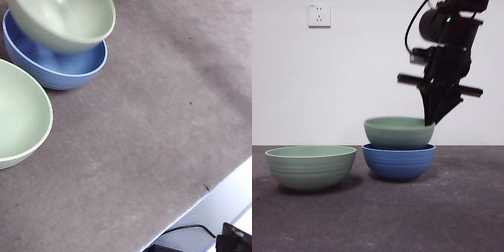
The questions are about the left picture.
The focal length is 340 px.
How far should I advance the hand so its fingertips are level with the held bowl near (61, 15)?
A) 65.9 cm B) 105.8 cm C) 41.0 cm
C
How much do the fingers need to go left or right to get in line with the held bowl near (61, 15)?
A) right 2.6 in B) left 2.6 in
B
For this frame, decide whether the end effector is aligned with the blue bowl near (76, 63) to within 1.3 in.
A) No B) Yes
A
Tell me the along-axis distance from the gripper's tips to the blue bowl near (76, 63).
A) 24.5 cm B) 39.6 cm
B
